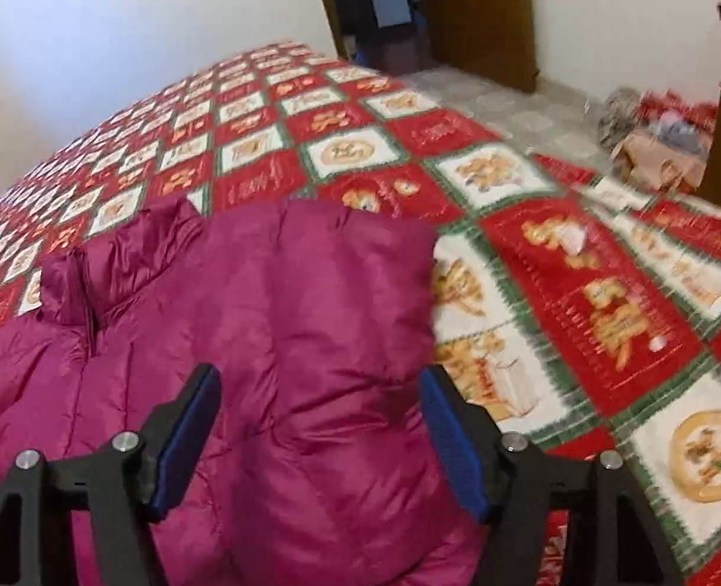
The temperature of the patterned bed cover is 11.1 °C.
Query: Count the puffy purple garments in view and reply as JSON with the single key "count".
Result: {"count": 1}
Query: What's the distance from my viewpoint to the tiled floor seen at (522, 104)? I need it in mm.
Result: About 1596 millimetres.
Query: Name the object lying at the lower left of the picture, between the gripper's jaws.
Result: It is a purple puffer jacket or vest.
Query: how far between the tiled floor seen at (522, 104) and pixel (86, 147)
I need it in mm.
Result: About 1930 millimetres.
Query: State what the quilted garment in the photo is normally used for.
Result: Keeping the wearer warm
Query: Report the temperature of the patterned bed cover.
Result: 11.1 °C
